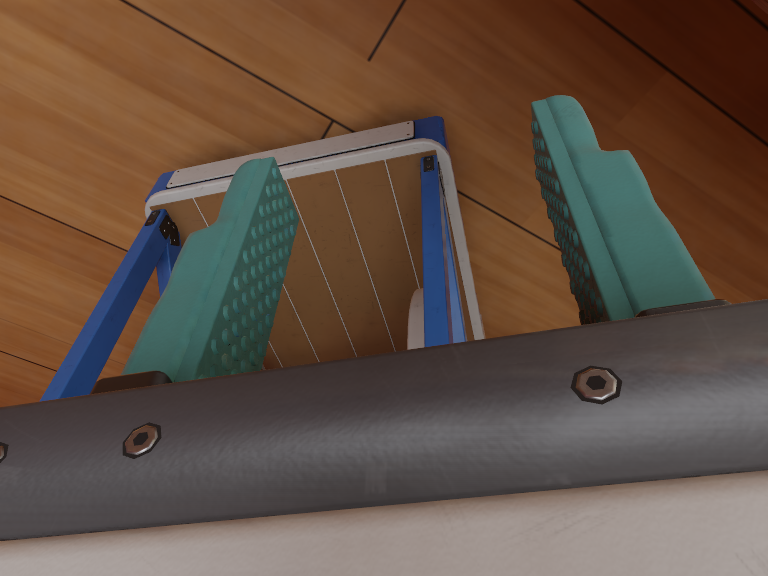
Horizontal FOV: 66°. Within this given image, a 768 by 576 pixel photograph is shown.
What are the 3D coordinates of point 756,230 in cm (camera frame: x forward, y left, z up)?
(122.1, -76.9, 11.9)

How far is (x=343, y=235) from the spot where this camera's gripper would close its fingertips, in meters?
0.936

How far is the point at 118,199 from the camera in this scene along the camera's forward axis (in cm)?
122.7

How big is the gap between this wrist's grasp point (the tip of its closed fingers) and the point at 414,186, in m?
0.870

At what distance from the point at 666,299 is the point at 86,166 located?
1288mm

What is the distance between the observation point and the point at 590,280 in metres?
0.093

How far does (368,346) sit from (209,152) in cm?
50.9

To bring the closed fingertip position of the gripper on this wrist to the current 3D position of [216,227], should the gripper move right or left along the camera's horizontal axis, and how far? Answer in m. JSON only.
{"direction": "left", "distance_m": 0.041}

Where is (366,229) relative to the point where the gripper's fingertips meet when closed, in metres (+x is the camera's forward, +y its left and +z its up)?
(0.920, 0.037, 0.075)

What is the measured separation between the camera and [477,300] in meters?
1.297

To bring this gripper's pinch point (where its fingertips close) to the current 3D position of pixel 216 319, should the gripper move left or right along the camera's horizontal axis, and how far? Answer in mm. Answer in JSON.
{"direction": "left", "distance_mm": 35}

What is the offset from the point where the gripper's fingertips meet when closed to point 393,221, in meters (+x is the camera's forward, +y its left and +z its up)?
(0.906, -0.011, 0.087)

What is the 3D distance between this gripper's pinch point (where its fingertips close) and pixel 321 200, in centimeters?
89.8

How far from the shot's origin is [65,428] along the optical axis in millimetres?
73

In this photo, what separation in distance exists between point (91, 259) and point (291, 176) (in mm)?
616

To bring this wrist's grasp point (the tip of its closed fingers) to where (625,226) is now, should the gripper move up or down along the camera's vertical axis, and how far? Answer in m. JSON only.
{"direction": "down", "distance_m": 0.021}

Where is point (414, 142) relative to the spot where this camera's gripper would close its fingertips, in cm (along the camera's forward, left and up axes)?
(80.7, -4.4, 20.4)

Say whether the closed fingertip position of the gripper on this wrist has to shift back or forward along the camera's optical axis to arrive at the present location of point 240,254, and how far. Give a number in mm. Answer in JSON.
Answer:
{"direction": "back", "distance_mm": 30}

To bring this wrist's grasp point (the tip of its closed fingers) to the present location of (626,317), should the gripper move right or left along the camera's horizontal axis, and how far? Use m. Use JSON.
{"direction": "right", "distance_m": 0.028}

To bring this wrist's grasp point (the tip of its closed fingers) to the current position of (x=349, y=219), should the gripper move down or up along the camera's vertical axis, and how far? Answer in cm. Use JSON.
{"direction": "up", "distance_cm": 9.1}
